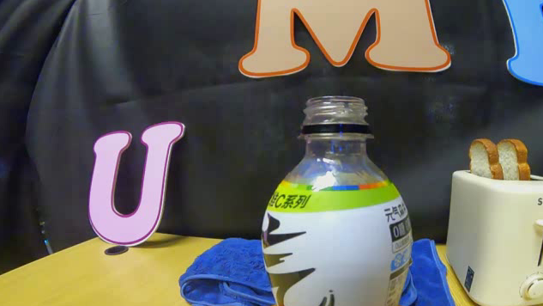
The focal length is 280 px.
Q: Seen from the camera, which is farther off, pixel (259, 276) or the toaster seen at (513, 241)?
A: pixel (259, 276)
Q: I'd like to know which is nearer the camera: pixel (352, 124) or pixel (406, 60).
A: pixel (352, 124)
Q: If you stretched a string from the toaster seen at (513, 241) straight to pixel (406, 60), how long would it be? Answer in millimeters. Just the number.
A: 365
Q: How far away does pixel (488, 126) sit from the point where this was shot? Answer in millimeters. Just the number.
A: 382
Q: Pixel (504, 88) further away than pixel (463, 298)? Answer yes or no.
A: Yes
